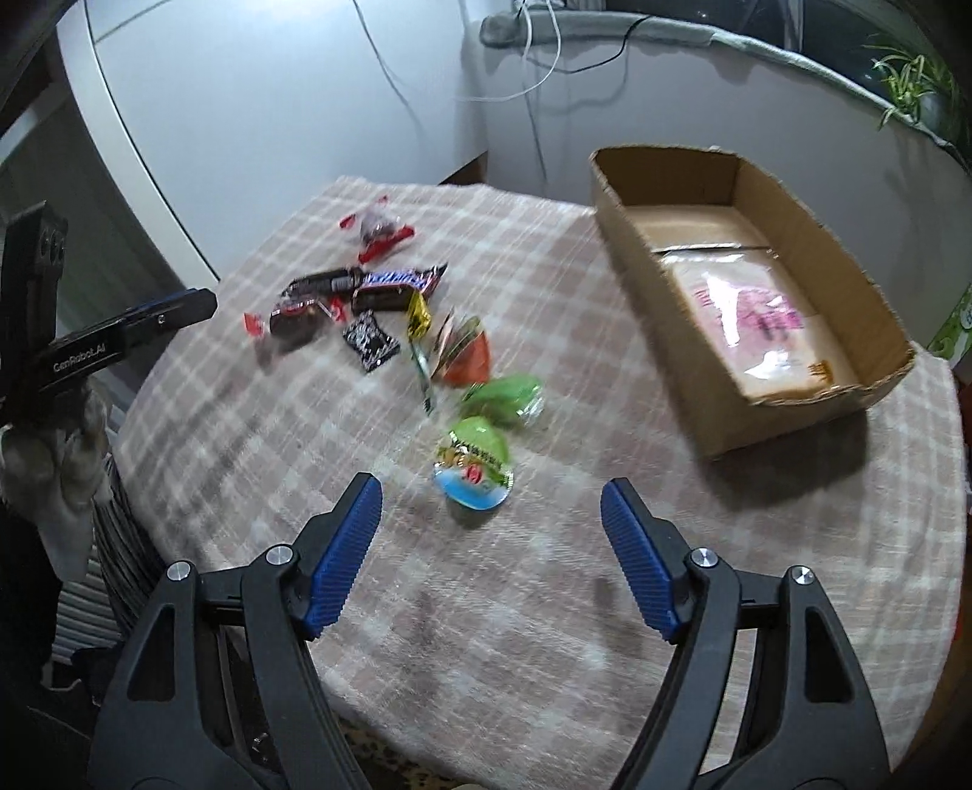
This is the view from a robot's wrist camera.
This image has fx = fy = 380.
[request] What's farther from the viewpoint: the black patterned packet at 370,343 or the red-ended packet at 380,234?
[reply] the red-ended packet
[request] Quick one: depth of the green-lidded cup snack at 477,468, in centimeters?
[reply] 17.2 cm
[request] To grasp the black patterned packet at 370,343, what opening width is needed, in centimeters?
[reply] 2.5 cm
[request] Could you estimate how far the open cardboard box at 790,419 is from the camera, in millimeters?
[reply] 128 mm
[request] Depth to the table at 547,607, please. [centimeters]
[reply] 14.6 cm
